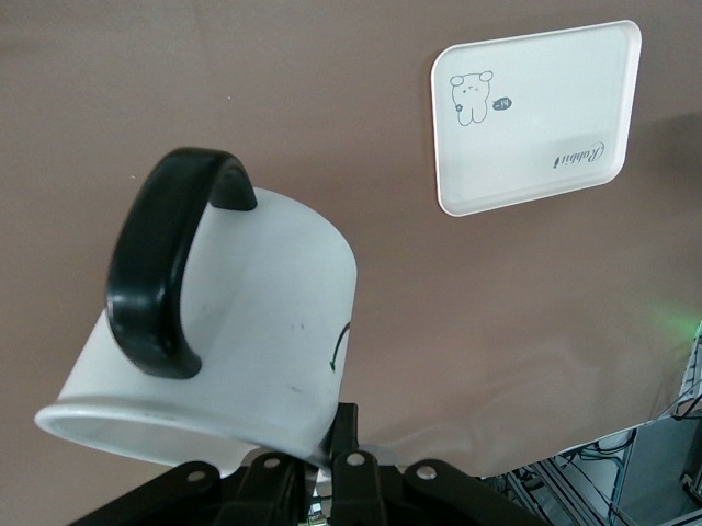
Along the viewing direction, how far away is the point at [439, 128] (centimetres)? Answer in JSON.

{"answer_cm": 55.3}

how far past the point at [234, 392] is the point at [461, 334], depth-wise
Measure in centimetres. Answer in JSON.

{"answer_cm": 58.7}

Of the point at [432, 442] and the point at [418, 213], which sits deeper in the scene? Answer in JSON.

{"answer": "point at [432, 442]"}

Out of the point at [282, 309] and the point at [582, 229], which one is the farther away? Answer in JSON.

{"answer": "point at [582, 229]"}

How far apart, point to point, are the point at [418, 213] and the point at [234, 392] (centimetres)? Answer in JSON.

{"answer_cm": 50.7}

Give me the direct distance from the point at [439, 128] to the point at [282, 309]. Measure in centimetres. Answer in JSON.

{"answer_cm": 48.1}

